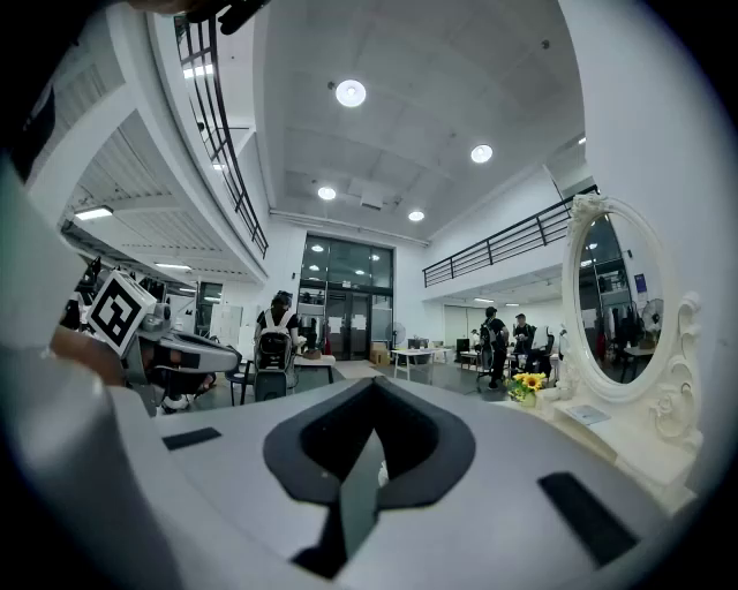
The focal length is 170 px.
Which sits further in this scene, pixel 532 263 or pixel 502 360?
pixel 532 263

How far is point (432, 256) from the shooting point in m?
5.805

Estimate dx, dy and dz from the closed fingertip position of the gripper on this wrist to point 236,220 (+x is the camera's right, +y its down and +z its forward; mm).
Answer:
(-2375, -1330, 2318)

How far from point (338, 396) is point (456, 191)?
5422 millimetres

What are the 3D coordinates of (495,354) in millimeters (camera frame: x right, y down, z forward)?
(1966, 980, 2515)

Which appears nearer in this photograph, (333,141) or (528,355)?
(528,355)

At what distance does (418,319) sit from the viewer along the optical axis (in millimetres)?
5663

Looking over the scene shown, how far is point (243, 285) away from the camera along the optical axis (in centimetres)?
407.1

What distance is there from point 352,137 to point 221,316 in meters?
5.149

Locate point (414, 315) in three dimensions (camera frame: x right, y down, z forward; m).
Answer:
(1.250, 0.654, 5.650)

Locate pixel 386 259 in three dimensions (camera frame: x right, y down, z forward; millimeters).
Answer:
(367, -1214, 5968)

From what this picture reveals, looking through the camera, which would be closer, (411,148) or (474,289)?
(411,148)

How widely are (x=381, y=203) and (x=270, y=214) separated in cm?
317.1

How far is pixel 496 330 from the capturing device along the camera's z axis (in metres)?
2.641

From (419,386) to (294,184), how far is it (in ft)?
18.029

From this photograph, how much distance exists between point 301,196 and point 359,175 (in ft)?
5.945

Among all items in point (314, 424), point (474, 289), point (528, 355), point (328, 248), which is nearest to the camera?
point (314, 424)

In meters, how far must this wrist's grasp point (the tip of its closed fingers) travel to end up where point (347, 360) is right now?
5.296

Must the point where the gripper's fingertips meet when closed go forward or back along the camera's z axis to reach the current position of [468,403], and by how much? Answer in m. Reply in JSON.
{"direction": "back", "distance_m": 0.038}

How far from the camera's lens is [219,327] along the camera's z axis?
3.467 m

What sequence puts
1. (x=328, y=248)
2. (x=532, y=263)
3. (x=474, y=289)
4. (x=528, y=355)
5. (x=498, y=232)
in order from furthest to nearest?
(x=328, y=248) > (x=474, y=289) > (x=498, y=232) > (x=532, y=263) > (x=528, y=355)

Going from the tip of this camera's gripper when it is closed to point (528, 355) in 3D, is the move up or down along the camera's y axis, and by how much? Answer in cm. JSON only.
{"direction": "down", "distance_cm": 89.7}

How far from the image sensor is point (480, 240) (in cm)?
420.8

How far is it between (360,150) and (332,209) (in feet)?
6.566

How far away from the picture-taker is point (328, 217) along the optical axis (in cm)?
512.1

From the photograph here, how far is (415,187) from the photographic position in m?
4.234

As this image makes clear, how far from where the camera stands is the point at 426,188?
4233 mm
